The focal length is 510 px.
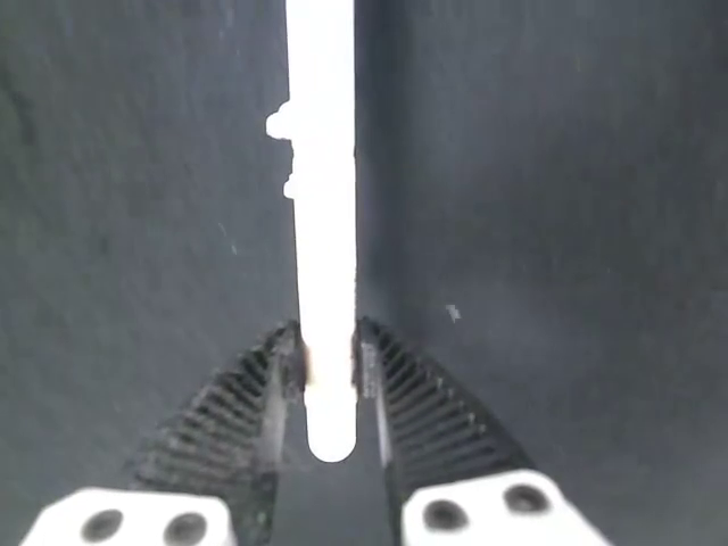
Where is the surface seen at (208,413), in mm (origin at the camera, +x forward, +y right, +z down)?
(95, -31, 26)

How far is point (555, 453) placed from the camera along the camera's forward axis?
0.573 feet

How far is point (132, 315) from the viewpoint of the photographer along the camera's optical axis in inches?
5.94

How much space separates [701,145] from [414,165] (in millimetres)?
72

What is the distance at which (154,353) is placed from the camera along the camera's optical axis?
15.6cm

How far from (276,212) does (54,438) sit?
11.1cm

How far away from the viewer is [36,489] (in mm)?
179

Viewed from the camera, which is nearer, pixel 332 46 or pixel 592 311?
pixel 332 46

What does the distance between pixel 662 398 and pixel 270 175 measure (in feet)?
0.452

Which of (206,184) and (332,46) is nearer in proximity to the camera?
(332,46)

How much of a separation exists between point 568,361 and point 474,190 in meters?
0.062

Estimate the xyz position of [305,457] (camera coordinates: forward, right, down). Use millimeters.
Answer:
(184, -24, 66)

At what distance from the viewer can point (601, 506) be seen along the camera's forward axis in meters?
0.187

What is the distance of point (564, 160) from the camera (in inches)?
5.19

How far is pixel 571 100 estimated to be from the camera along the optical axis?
126 millimetres

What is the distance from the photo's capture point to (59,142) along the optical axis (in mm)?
132

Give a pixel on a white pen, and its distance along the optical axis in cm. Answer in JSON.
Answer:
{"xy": [321, 205], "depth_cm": 11.1}
